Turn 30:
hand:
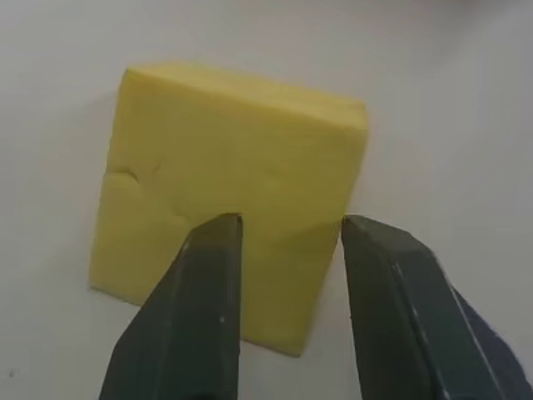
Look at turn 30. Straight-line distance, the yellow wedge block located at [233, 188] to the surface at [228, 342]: 4.1 cm.
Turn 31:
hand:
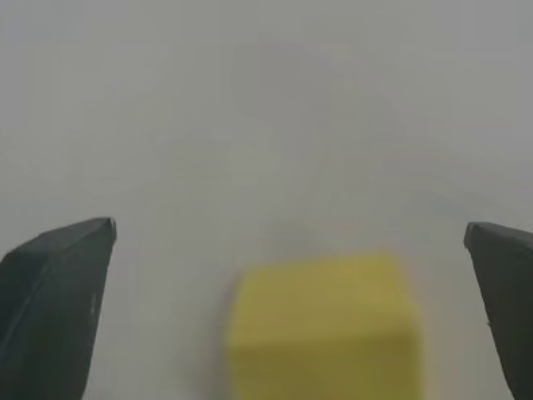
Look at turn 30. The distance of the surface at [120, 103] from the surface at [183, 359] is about 5.7 cm.
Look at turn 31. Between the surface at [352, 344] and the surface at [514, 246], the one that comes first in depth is the surface at [514, 246].
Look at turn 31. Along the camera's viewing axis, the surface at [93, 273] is 8.8 cm out.
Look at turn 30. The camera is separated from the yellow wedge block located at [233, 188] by 10.0 cm.
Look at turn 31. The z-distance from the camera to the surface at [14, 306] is 6.3 cm.
